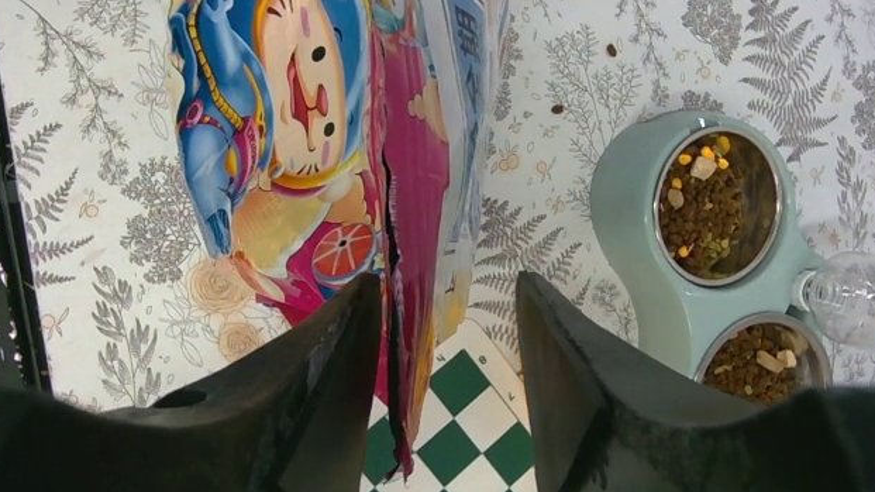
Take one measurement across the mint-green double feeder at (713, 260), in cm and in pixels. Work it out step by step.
Real size: about 13.9 cm
Endpoints: (629, 292), (797, 229)
Size in the image = sqrt((797 - 629)^2 + (292 - 229)^2) = 179 px
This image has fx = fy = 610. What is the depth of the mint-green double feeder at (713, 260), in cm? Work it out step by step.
Depth = focal length * real size / size in the image = 610 * 13.9 / 179 = 47.4 cm
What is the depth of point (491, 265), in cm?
45.8
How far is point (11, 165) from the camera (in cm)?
36.8
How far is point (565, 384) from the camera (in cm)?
8.6
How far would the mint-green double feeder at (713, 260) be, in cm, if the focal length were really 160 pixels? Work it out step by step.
Depth = focal length * real size / size in the image = 160 * 13.9 / 179 = 12.4 cm
